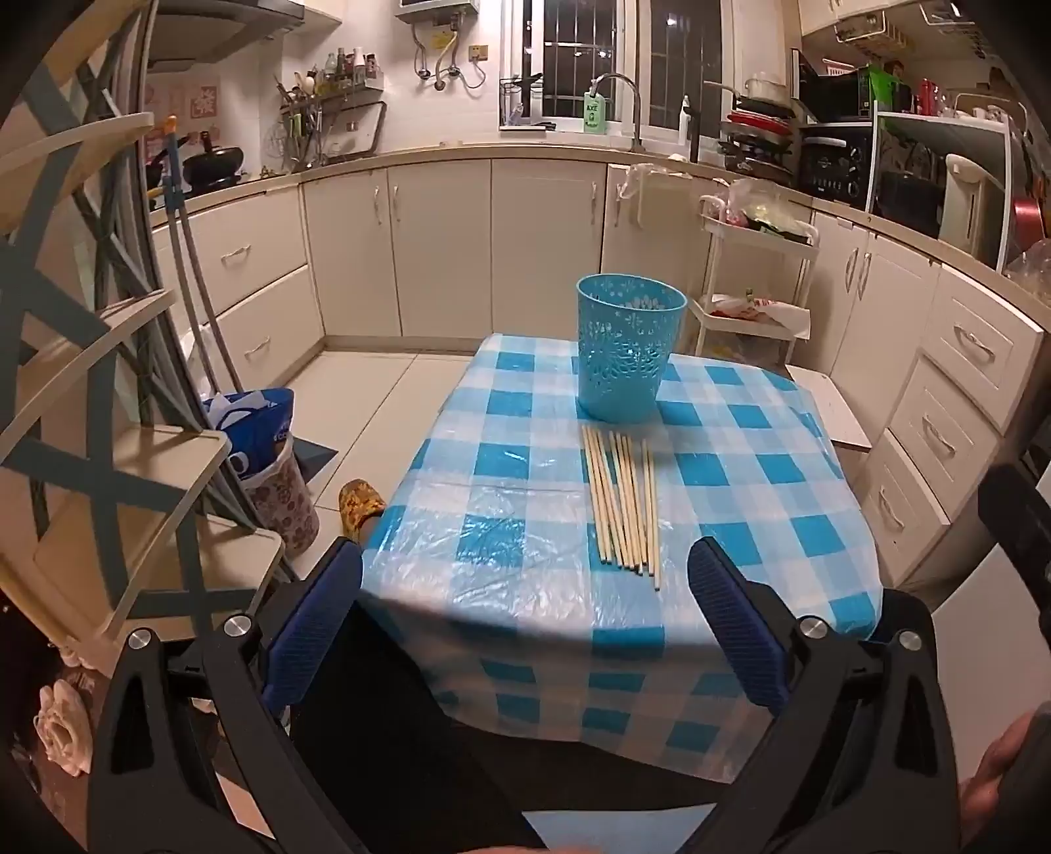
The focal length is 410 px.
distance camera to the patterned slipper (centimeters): 80.7
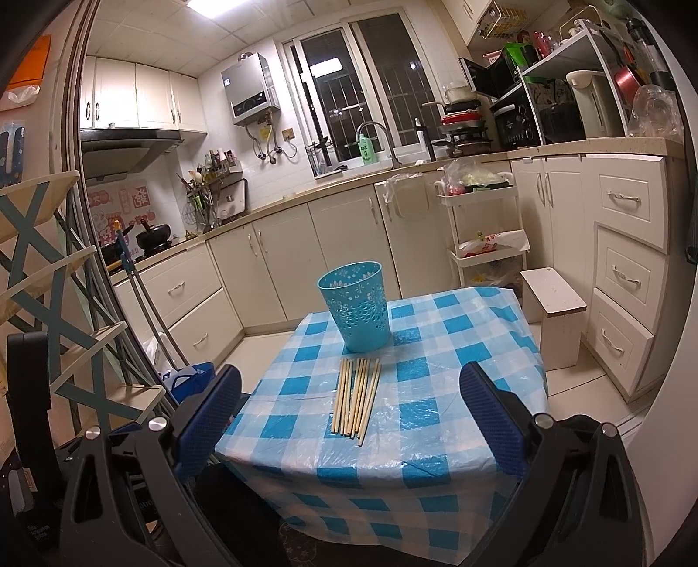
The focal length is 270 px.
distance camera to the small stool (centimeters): 75.2
